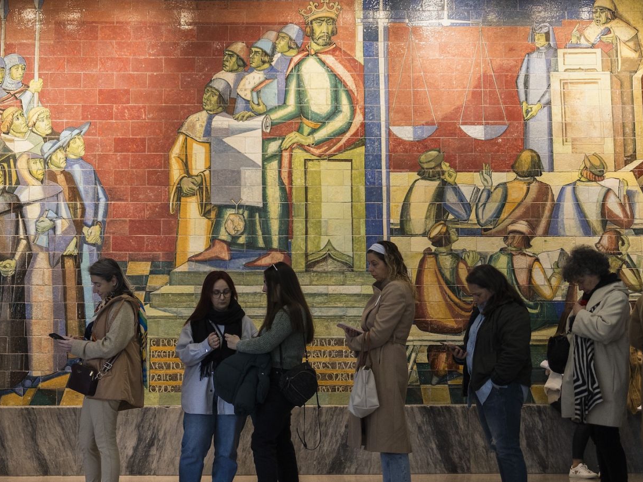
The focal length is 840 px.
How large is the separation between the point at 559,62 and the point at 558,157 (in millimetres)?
929

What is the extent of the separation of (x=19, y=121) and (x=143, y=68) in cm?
125

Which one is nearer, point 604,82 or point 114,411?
point 114,411

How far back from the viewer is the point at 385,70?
26.0ft

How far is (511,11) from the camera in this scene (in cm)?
805

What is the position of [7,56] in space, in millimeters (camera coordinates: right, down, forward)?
(-2954, -1737, 7790)

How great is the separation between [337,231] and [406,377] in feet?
9.04

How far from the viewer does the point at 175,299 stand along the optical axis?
7.59m

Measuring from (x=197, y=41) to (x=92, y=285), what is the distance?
2488 mm

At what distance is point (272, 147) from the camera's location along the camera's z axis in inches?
306

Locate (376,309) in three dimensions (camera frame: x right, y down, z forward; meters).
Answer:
(0.34, 0.43, 5.23)

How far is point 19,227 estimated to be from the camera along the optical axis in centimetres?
760

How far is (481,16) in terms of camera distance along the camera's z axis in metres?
8.04

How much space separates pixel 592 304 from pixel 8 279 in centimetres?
510

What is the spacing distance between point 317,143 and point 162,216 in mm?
1593

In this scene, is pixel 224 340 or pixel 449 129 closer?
pixel 224 340

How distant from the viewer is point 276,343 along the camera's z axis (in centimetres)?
509

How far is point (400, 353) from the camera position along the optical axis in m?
5.16

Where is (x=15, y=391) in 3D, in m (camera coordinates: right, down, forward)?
(-2.74, 1.34, 7.41)

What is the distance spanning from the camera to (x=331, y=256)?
7.71 m
